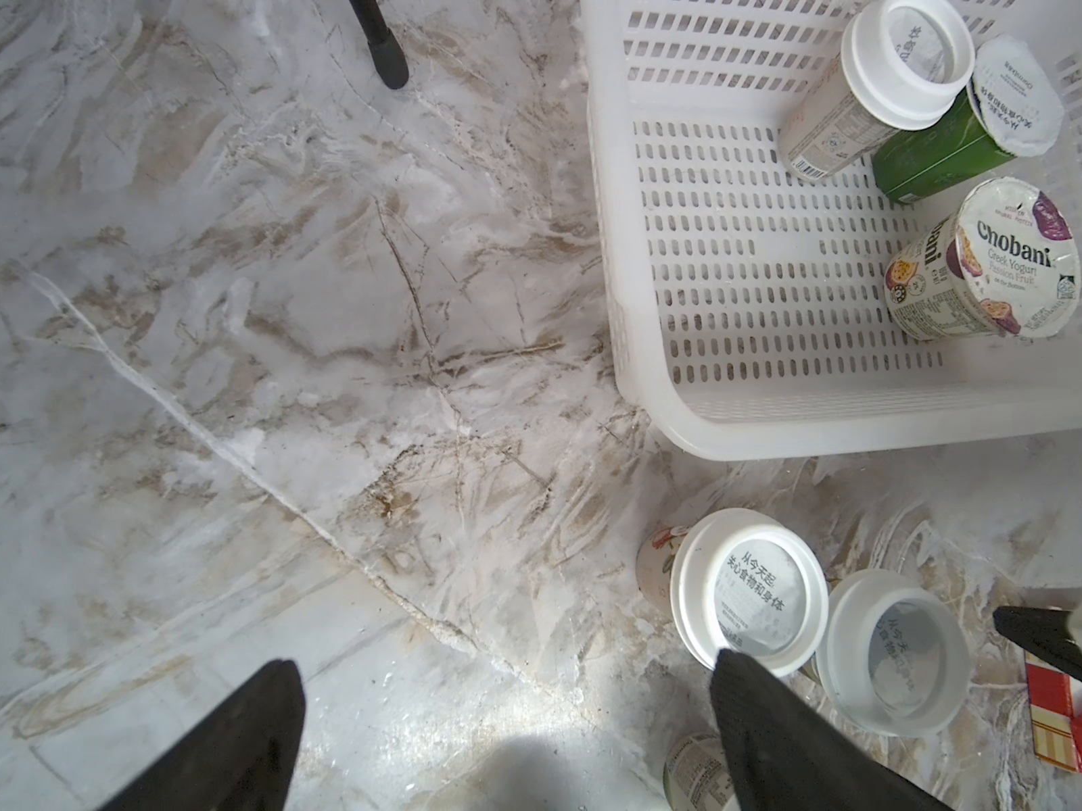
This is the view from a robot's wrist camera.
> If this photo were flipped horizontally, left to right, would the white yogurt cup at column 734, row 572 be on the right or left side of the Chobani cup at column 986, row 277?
right
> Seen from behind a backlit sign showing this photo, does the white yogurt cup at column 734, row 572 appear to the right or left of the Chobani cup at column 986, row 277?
right
